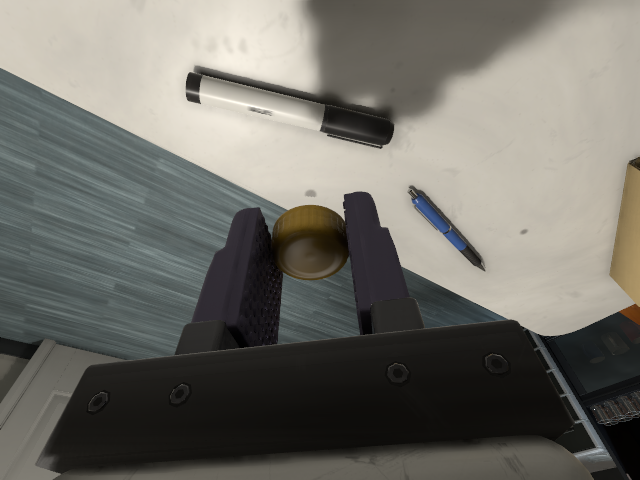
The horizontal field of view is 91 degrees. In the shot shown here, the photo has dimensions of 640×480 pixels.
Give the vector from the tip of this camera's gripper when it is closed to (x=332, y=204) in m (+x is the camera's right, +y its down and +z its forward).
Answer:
(0.015, -0.029, 0.142)

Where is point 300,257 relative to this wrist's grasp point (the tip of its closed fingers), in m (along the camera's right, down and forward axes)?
(-0.004, 0.008, -0.008)

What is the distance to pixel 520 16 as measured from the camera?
185 millimetres

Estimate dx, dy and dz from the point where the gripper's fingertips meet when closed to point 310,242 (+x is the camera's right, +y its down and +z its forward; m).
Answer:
(0.000, 0.003, -0.013)

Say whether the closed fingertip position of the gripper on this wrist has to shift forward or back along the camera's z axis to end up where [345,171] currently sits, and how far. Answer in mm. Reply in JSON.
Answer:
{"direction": "forward", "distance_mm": 120}

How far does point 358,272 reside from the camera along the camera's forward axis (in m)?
0.088

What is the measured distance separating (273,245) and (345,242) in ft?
0.090

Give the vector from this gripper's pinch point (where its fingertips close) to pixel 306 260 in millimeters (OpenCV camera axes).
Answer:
(-1, 10, -7)

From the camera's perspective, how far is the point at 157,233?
1258 mm

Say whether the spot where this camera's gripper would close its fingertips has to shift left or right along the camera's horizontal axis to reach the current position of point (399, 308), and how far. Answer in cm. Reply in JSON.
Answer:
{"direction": "right", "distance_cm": 2.3}

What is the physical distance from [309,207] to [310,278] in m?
0.030

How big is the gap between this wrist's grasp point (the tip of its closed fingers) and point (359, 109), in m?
0.129

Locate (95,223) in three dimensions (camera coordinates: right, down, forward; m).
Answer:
(-0.866, -0.064, 1.217)

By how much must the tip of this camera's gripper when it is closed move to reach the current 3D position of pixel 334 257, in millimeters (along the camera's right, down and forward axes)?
(10, 8, -7)

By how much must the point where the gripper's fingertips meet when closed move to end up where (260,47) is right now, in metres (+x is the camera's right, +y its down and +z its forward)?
(-0.032, -0.116, 0.061)

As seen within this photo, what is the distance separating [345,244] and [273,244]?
0.027m

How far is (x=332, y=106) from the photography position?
0.684 feet

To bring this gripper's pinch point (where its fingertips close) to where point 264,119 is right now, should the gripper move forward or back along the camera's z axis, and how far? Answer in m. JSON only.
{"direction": "forward", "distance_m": 0.091}

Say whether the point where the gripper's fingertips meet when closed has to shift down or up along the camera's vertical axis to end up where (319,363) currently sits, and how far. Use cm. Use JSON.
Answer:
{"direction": "down", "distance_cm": 2.6}

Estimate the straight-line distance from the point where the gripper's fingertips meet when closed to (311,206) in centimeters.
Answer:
1.5
